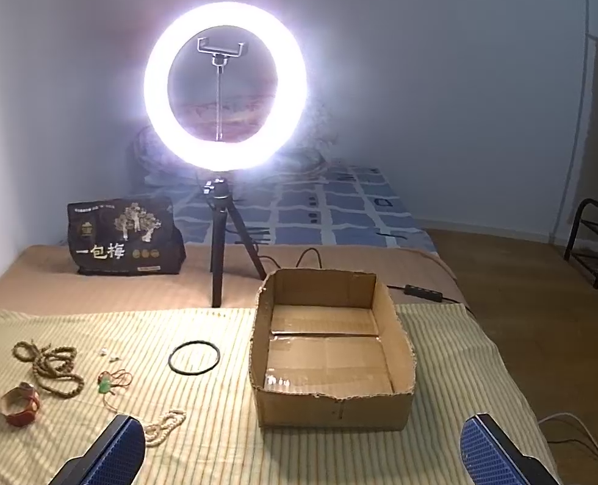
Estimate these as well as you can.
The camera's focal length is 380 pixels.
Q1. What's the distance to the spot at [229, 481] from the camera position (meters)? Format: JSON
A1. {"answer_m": 0.293}

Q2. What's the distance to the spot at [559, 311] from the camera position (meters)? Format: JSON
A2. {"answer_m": 1.206}

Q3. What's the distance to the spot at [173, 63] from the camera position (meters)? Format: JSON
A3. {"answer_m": 0.514}

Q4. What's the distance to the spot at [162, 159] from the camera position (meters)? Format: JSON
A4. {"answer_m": 1.301}

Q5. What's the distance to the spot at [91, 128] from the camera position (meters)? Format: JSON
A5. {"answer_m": 1.032}

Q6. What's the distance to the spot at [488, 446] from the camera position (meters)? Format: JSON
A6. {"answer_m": 0.080}

